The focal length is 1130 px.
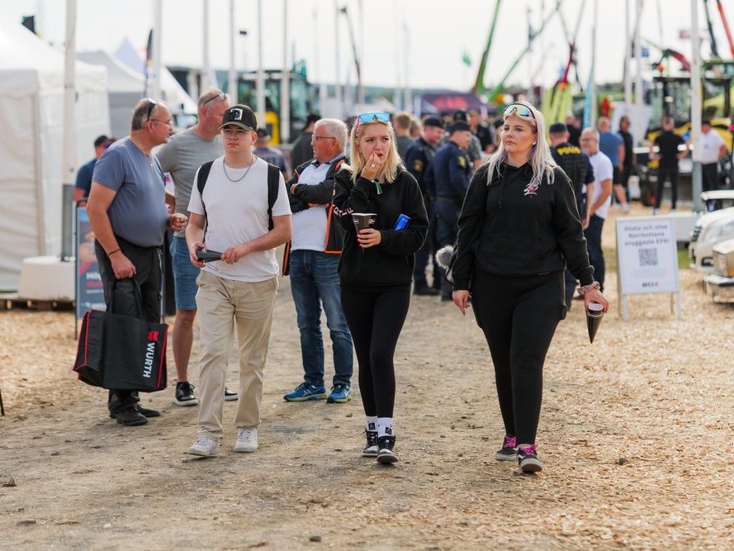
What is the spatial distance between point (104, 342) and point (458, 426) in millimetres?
2289

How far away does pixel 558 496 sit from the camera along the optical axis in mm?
5373

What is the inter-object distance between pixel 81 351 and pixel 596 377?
399 centimetres

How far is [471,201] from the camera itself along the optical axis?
5858 mm

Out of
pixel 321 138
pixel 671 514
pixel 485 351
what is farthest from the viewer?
pixel 485 351

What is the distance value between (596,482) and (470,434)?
1.25 meters

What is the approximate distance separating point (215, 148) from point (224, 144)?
155 centimetres

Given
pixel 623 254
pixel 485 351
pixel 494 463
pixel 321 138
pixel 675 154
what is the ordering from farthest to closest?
pixel 675 154 > pixel 623 254 > pixel 485 351 > pixel 321 138 > pixel 494 463

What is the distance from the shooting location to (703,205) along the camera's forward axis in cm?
1944

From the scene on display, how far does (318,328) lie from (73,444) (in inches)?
73.8

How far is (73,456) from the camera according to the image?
6.53m

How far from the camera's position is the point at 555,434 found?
6.79 metres

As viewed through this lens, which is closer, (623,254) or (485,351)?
(485,351)

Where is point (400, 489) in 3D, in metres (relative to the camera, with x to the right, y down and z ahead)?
(0.17, 1.05, 5.51)

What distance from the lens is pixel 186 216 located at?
25.7 feet

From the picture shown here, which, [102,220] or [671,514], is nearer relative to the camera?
[671,514]

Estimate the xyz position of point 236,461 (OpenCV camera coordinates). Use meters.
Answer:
(-0.72, 1.02, 6.18)

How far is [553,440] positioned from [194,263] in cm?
233

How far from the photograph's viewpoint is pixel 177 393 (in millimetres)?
8030

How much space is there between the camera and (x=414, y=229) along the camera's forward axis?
20.0 ft

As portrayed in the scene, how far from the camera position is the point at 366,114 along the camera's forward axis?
6.17 m

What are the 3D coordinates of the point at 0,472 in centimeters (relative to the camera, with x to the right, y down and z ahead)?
(-200, 107, 617)
